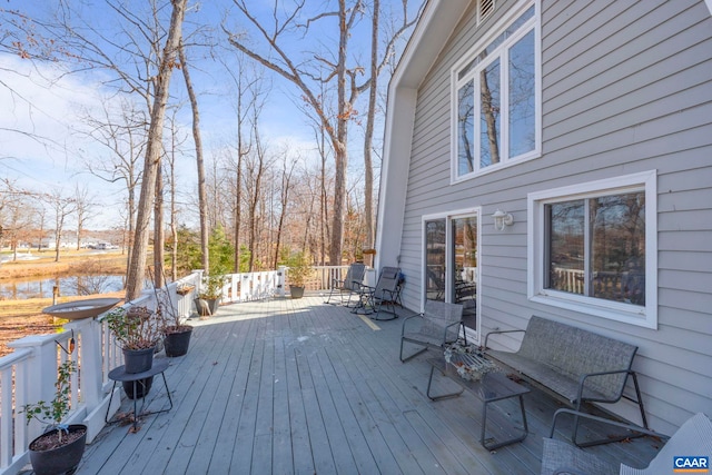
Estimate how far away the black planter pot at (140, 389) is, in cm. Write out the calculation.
Endpoints: (122, 386), (153, 381)
True size ≈ 29.3 cm
Size in pixels = sqrt((153 - 122)^2 + (386 - 381)^2) = 31 px
Focal length ≈ 310 px
Depth = focal length * true size / size in pixels = 310 * 29.3 / 31 = 293.0 cm
